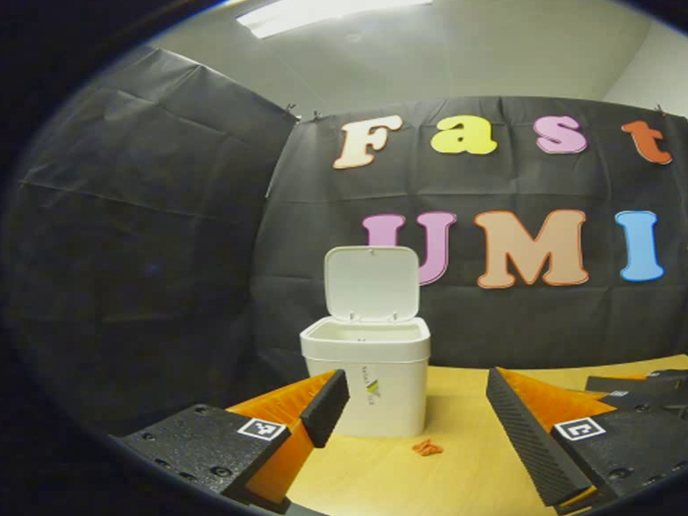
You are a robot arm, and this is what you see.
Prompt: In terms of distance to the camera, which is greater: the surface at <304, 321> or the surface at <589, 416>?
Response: The surface at <304, 321>.

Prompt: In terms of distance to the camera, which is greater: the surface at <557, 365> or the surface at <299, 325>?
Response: The surface at <299, 325>.

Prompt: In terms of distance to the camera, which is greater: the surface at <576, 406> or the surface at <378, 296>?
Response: The surface at <378, 296>.

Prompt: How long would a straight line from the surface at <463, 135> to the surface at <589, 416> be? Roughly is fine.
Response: 103 cm.

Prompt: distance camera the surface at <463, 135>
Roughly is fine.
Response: 84 cm.

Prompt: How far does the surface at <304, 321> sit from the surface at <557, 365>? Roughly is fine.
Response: 89 cm.

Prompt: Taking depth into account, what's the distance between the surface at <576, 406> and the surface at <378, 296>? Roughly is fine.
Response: 50 cm.

